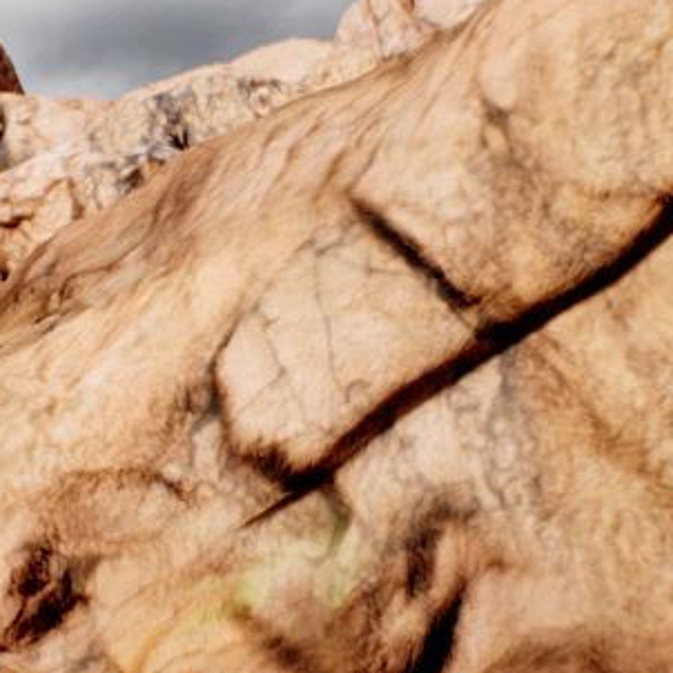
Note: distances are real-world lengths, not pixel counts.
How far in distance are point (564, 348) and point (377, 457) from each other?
194 cm

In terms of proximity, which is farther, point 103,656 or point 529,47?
point 529,47

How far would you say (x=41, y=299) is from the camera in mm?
9572

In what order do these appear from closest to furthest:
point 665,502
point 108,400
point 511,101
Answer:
point 108,400, point 665,502, point 511,101

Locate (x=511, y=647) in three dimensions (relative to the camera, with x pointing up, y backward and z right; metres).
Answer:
(-2.70, -6.74, 1.43)

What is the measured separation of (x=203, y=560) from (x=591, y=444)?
140 inches

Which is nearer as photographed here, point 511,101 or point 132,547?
point 132,547

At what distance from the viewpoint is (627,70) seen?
6807 mm

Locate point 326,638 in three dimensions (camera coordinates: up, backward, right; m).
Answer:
(-2.65, -6.46, -0.14)

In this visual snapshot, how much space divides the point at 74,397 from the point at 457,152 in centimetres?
432

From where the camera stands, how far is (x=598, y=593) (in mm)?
6764

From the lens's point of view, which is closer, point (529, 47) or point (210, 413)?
point (210, 413)

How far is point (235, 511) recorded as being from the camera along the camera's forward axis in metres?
6.52

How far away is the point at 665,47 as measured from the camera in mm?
6801

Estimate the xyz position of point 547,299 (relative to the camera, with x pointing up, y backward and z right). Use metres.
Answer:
(0.34, -6.86, 1.79)

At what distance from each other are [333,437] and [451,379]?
135 centimetres

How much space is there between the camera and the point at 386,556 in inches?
261

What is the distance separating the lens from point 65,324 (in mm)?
6885

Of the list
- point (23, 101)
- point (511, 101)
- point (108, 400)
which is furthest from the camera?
point (23, 101)

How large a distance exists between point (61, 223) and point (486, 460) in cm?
3504

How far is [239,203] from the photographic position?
26.6 feet

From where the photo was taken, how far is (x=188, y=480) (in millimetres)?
6387

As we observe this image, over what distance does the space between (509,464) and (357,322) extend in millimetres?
1855
